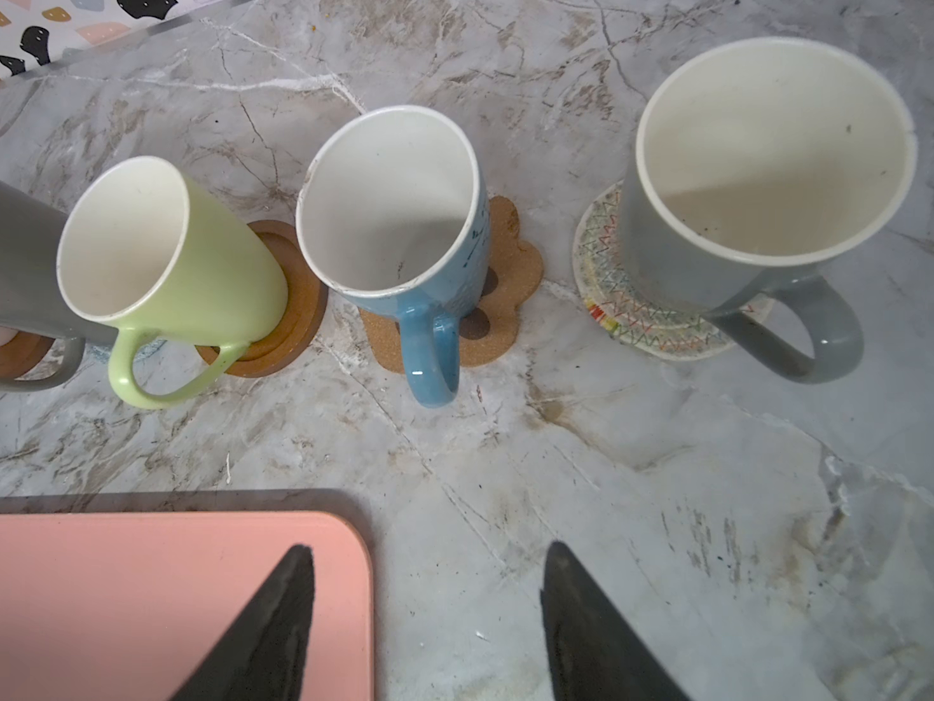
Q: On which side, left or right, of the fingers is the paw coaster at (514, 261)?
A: right
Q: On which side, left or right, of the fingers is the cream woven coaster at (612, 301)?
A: right
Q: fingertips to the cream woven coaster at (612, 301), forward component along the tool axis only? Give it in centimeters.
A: 16.0 centimeters
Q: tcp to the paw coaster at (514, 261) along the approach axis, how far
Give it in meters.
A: 0.190 meters
